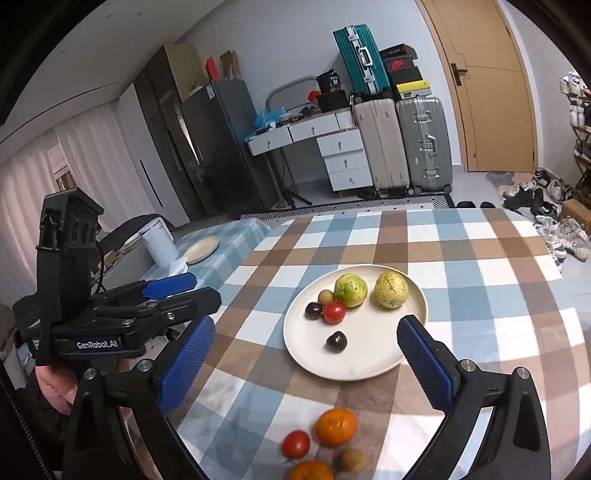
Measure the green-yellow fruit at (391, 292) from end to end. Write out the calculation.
Real size ≈ 5.0 cm
Edge pixels: (391, 271), (391, 308)
Apparent size = 308 - 271 = 37 px
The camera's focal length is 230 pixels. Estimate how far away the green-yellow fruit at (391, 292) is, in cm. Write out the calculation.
Distance = focal length * real size / apparent size = 230 * 5.0 / 37 = 31.1 cm
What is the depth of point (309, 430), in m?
0.201
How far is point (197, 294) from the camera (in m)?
0.138
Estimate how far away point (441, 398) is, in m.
0.060
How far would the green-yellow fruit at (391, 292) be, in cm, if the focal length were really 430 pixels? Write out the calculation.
Distance = focal length * real size / apparent size = 430 * 5.0 / 37 = 58.1 cm
